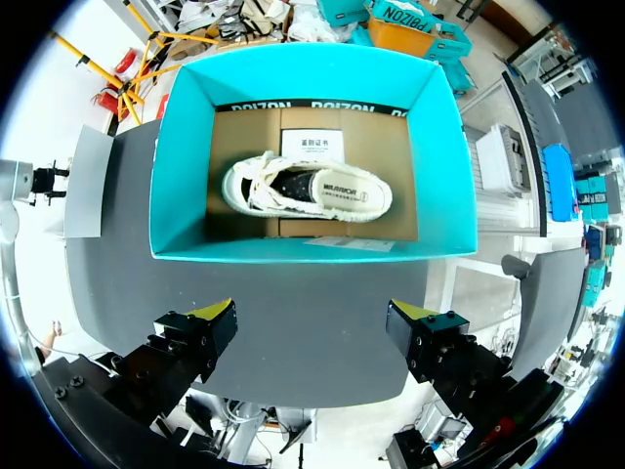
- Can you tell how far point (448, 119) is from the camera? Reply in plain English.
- Around 21.8 cm.
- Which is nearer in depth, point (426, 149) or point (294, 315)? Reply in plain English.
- Point (426, 149) is nearer.
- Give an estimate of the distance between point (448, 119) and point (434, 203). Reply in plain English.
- They're about 13.7 cm apart.
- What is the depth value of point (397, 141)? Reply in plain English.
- 34.3 cm or so.
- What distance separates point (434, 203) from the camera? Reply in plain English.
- The depth is 29.0 cm.
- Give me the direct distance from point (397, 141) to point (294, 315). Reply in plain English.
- My estimate is 37.6 cm.
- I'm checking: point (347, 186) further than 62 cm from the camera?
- no
